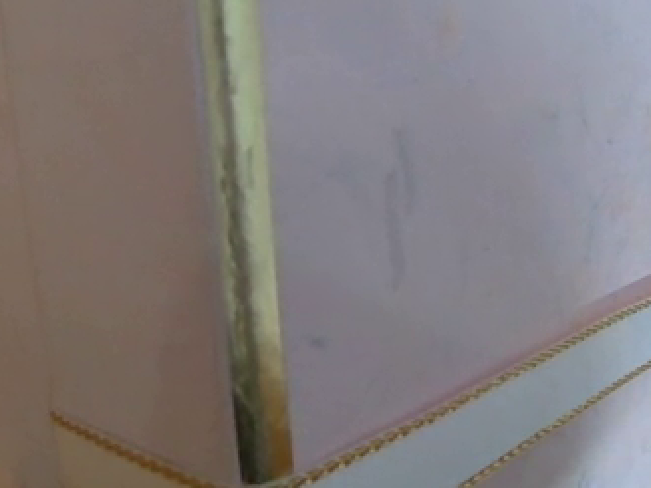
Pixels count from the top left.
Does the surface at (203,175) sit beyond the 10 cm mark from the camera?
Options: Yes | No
No
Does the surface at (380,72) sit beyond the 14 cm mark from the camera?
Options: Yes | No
No
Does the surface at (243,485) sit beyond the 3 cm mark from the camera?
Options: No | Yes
Yes
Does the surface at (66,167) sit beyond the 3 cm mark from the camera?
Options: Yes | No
Yes
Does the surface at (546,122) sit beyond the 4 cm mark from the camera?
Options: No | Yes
Yes
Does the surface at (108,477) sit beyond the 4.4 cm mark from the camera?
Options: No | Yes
Yes
